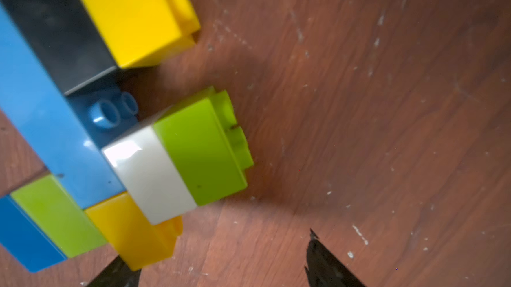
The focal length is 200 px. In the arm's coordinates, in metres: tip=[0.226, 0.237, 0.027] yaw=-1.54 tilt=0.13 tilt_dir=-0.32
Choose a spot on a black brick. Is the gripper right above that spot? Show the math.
Black brick: at (47, 25)
Going straight down, the gripper lands at: (229, 227)
Error right in the picture ≈ -0.052 m
Error up in the picture ≈ 0.090 m
Picture right, in the arm's axes = (cos(yaw), sin(yaw)) = (cos(-1.54), sin(-1.54)) = (0.031, -1.000)
Picture up, in the arm's axes = (-sin(yaw), cos(yaw)) = (1.000, 0.031)
Move = error right × picture right + error up × picture up = -0.052 × (0.031, -1.000) + 0.090 × (1.000, 0.031) = (0.088, 0.055) m
New position = tip + move = (0.226, 0.237) + (0.088, 0.055) = (0.314, 0.292) m
Length of the move = √(0.088² + 0.055²) = 0.104 m
Lined up (within 0.02 m)? 0.104 ≥ 0.02, so no
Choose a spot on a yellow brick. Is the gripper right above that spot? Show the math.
Yellow brick: at (135, 235)
Going straight down, the gripper lands at: (229, 227)
Error right in the picture ≈ -0.036 m
Error up in the picture ≈ 0.025 m (as if seen from straight overhead; perspective puts the point's pixel below the landing spot)
Picture right, in the arm's axes = (cos(yaw), sin(yaw)) = (cos(-1.54), sin(-1.54)) = (0.031, -1.000)
Picture up, in the arm's axes = (-sin(yaw), cos(yaw)) = (1.000, 0.031)
Move = error right × picture right + error up × picture up = -0.036 × (0.031, -1.000) + 0.025 × (1.000, 0.031) = (0.024, 0.037) m
New position = tip + move = (0.226, 0.237) + (0.024, 0.037) = (0.250, 0.274) m
Length of the move = √(0.024² + 0.037²) = 0.044 m
Lined up (within 0.02 m)? 0.044 ≥ 0.02, so no
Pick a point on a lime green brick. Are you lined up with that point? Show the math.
Lime green brick: at (53, 214)
Going straight down, the gripper lands at: (229, 227)
Error right in the picture ≈ -0.070 m
Error up in the picture ≈ 0.029 m
Picture right, in the arm's axes = (cos(yaw), sin(yaw)) = (cos(-1.54), sin(-1.54)) = (0.031, -1.000)
Picture up, in the arm's axes = (-sin(yaw), cos(yaw)) = (1.000, 0.031)
Move = error right × picture right + error up × picture up = -0.070 × (0.031, -1.000) + 0.029 × (1.000, 0.031) = (0.027, 0.071) m
New position = tip + move = (0.226, 0.237) + (0.027, 0.071) = (0.253, 0.308) m
Length of the move = √(0.027² + 0.071²) = 0.076 m
Lined up (within 0.02 m)? 0.076 ≥ 0.02, so no
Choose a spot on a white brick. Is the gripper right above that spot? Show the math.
White brick: at (150, 175)
Going straight down, the gripper lands at: (229, 227)
Error right in the picture ≈ -0.028 m
Error up in the picture ≈ 0.049 m
Picture right, in the arm's axes = (cos(yaw), sin(yaw)) = (cos(-1.54), sin(-1.54)) = (0.031, -1.000)
Picture up, in the arm's axes = (-sin(yaw), cos(yaw)) = (1.000, 0.031)
Move = error right × picture right + error up × picture up = -0.028 × (0.031, -1.000) + 0.049 × (1.000, 0.031) = (0.048, 0.030) m
New position = tip + move = (0.226, 0.237) + (0.048, 0.030) = (0.274, 0.267) m
Length of the move = √(0.048² + 0.030²) = 0.057 m
Lined up (within 0.02 m)? 0.057 ≥ 0.02, so no
